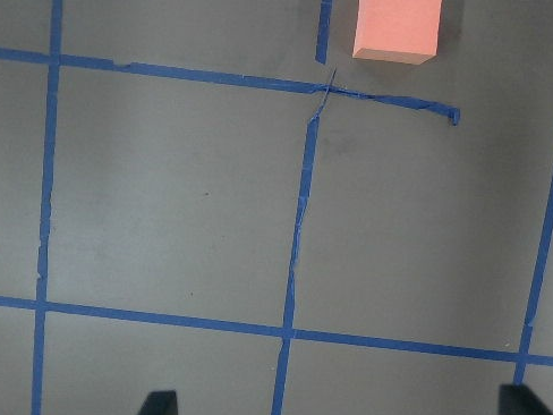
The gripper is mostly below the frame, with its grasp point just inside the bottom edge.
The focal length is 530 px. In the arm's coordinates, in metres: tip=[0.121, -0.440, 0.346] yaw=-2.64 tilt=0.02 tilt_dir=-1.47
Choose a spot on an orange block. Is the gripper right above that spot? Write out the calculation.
Orange block: at (398, 24)
Where the gripper would land: (308, 240)
Error right in the picture ~ 0.075 m
Error up in the picture ~ 0.183 m
Picture right, in the arm's axes = (cos(yaw), sin(yaw)) = (cos(-2.64), sin(-2.64)) = (-0.877, -0.481)
Picture up, in the arm's axes = (-sin(yaw), cos(yaw)) = (0.481, -0.877)
Move = error right * picture right + error up * picture up = 0.075 * (-0.877, -0.481) + 0.183 * (0.481, -0.877) = (0.022, -0.197) m
New position = tip + move = (0.121, -0.440) + (0.022, -0.197) = (0.143, -0.637) m
Length of the move = sqrt(0.022**2 + (-0.197)**2) = 0.198 m
Lined up (within 0.02 m)? 0.198 >= 0.02, so no
